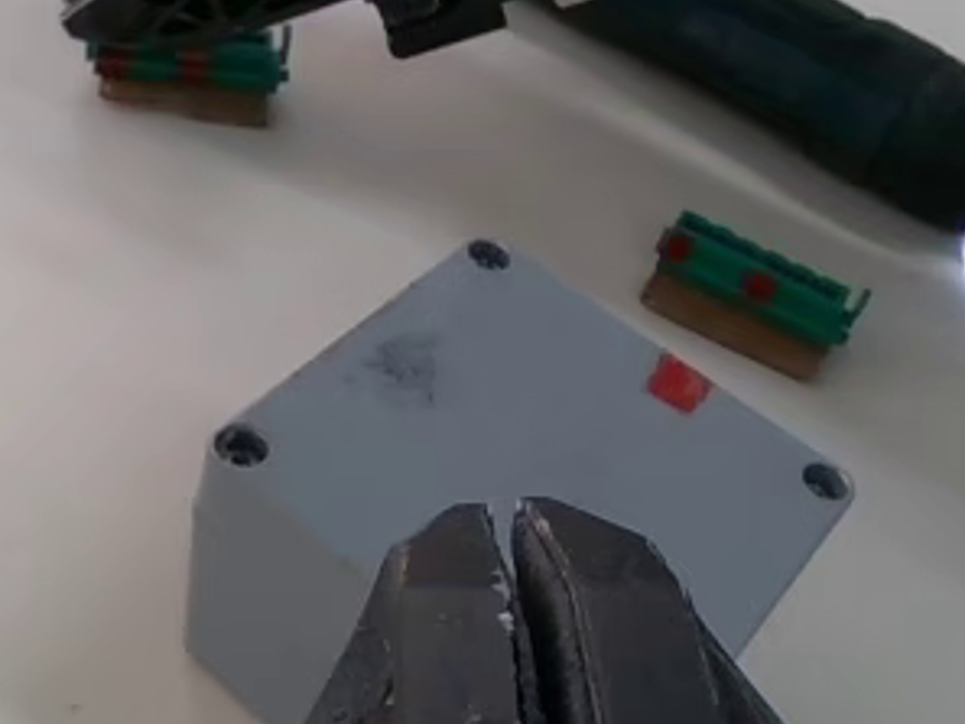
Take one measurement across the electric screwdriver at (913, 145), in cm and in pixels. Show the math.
Physical size ≈ 4.1 cm
Endpoints: (885, 199), (961, 59)
Size in the image = √((961 - 885)² + (199 - 59)²) = 159 px
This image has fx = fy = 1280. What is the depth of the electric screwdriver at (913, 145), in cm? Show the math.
Depth = focal length · physical size / size in the image = 1280 · 4.1 / 159 = 33.0 cm
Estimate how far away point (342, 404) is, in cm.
19.6
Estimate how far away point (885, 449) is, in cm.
29.4
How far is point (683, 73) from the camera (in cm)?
36.1
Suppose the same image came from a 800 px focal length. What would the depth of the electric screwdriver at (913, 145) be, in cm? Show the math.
Depth = focal length · physical size / size in the image = 800 · 4.1 / 159 = 20.6 cm
